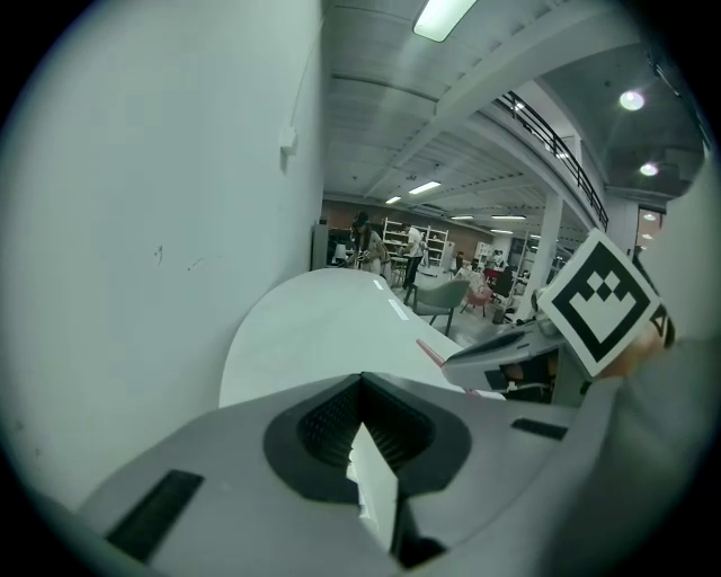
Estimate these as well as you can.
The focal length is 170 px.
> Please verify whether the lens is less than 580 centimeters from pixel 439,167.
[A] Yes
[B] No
A
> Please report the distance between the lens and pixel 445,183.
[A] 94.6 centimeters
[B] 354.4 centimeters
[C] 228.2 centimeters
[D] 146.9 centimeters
B
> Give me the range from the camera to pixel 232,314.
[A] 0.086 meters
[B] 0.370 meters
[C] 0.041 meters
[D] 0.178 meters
B
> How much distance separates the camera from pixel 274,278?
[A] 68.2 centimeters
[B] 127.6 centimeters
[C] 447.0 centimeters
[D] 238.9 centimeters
A
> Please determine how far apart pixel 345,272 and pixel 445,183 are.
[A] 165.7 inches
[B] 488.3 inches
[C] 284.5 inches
A
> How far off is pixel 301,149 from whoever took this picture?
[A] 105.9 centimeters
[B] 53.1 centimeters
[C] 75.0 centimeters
C
